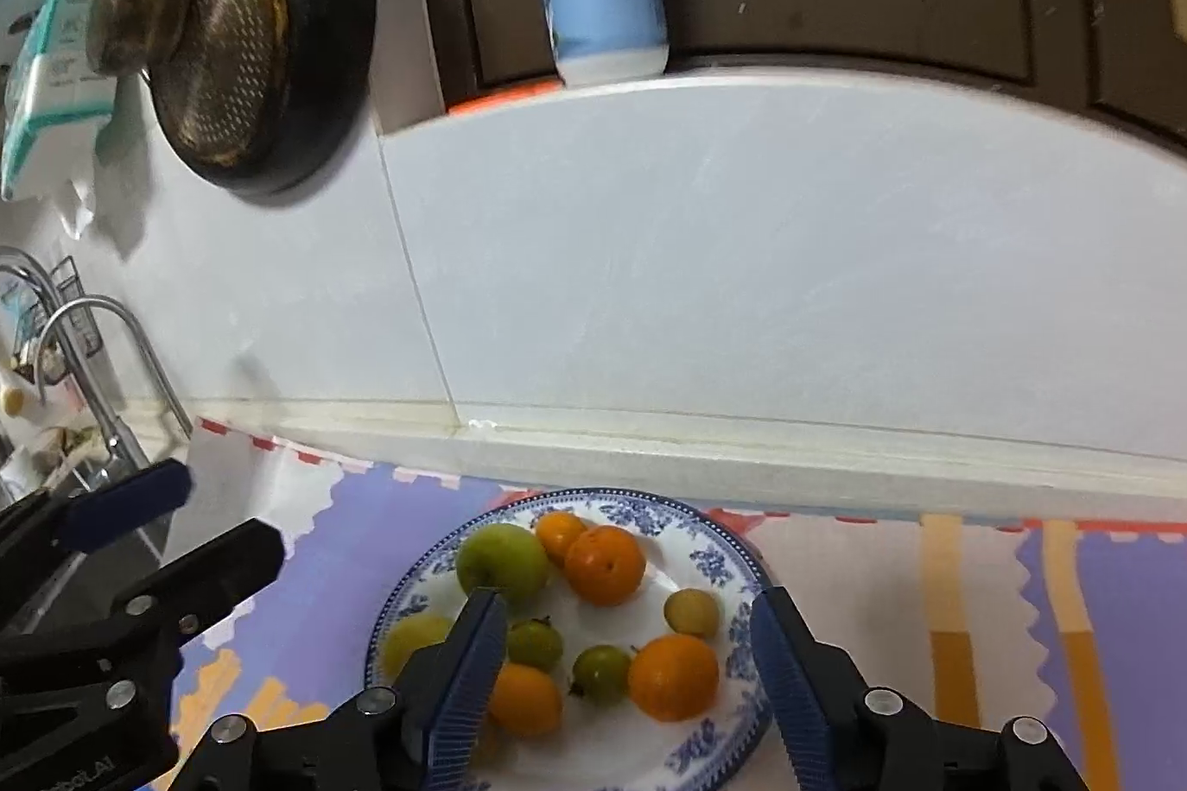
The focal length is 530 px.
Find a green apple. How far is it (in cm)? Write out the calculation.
Pixel: (498, 555)
Edge pixels: (459, 548), (548, 576)
Apparent size = √((548 − 459)² + (576 − 548)²) = 93 px
Real size ≈ 4.9 cm
Distance = focal length × real size / apparent size = 530 × 4.9 / 93 = 27.9 cm
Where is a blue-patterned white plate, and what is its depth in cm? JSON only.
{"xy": [618, 774], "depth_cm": 20.2}
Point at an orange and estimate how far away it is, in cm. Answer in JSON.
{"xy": [671, 680], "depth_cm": 21.3}
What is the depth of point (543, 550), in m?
0.275
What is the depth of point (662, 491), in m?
0.332
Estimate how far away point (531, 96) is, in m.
0.221
